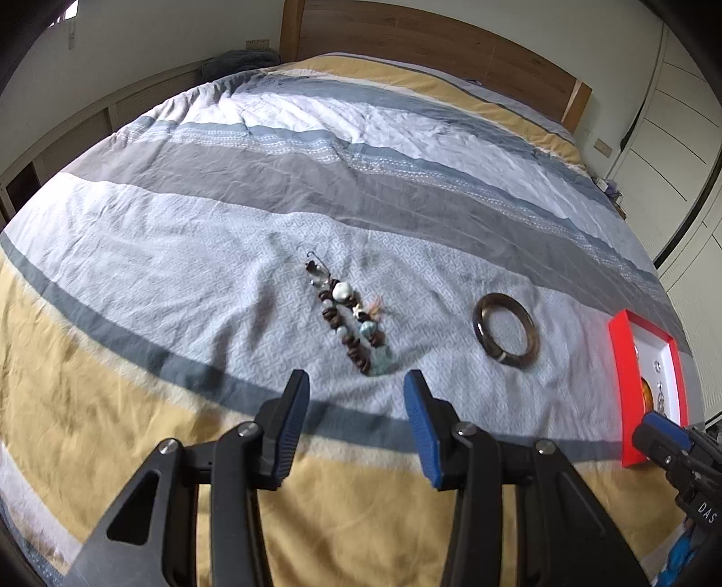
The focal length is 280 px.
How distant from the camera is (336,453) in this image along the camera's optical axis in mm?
158

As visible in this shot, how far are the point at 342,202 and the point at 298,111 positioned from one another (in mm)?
396

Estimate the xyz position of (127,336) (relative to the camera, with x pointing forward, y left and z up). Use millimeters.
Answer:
(167, 187, -26)

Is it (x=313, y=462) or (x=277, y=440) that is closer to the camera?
(x=277, y=440)

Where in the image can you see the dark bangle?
[506, 334]

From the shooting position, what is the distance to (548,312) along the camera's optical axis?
0.851ft

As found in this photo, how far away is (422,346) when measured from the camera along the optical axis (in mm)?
212

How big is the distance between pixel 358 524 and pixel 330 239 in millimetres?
233

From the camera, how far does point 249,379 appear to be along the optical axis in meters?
0.175

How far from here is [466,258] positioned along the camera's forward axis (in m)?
0.272

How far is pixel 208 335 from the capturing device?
0.605 ft

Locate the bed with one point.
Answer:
[136,452]

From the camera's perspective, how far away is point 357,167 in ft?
1.207

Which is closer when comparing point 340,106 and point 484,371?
point 484,371

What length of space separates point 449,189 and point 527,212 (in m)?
0.163

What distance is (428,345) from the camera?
8.36 inches

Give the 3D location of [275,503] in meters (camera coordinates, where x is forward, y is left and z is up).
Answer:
(0.130, 0.050, -0.120)

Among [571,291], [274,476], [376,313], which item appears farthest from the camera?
[571,291]

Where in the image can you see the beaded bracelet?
(352, 323)

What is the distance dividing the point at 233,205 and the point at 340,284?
167 millimetres
